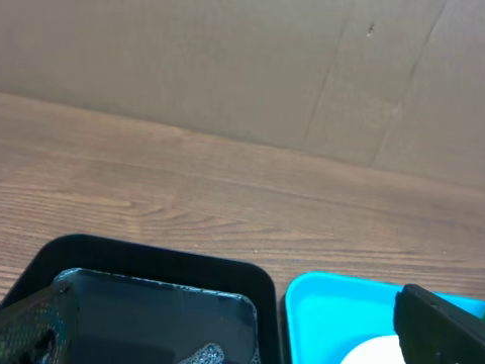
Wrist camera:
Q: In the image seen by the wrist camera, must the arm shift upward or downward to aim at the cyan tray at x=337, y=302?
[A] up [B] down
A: B
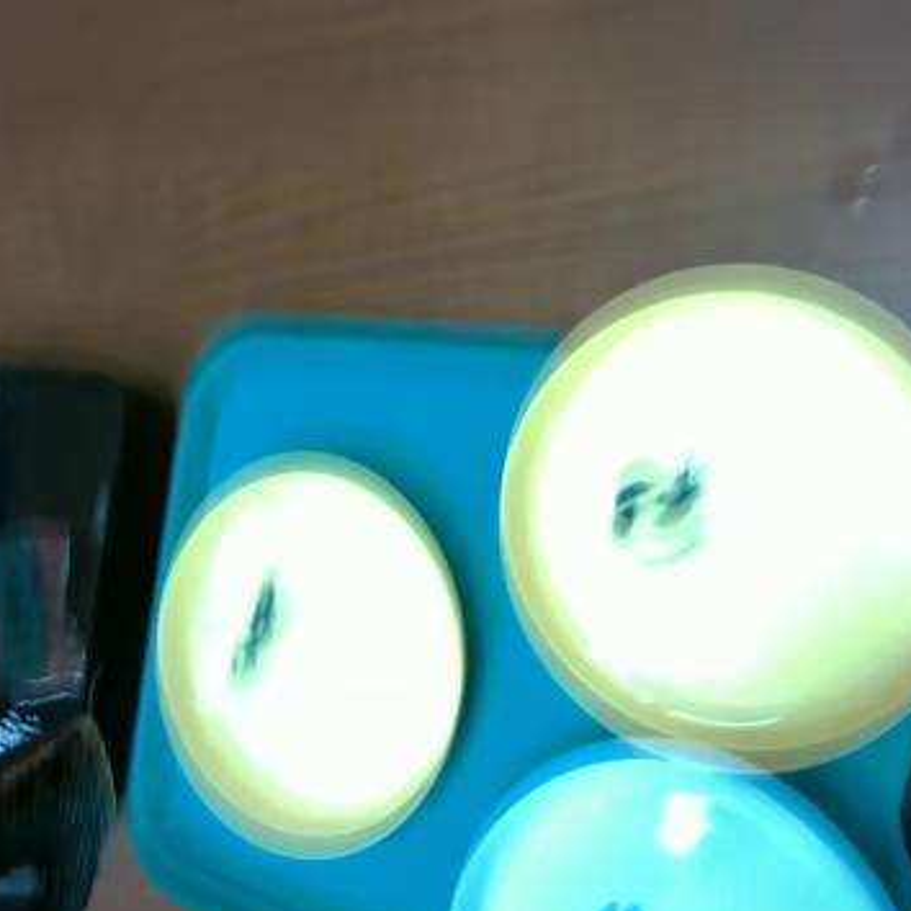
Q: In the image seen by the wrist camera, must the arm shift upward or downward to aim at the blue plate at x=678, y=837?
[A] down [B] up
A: A
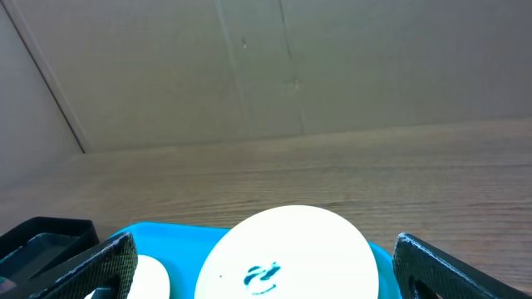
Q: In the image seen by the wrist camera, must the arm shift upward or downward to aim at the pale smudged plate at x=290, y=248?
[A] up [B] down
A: B
